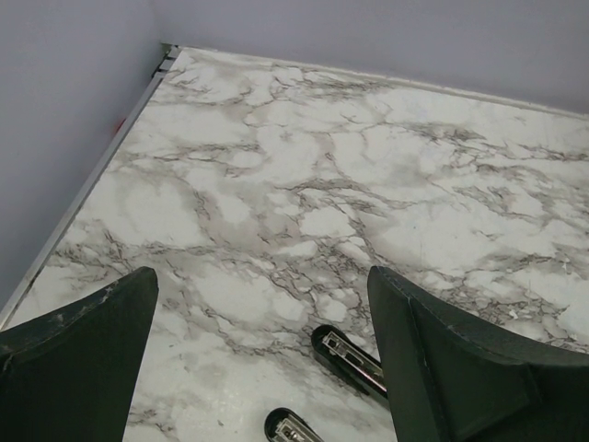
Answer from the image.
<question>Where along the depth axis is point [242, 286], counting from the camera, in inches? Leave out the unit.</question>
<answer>15.3</answer>
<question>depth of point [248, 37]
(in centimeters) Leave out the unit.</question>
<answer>57.7</answer>
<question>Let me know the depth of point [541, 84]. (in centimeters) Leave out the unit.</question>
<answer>53.3</answer>
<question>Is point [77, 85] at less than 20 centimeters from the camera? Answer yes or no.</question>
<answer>No</answer>
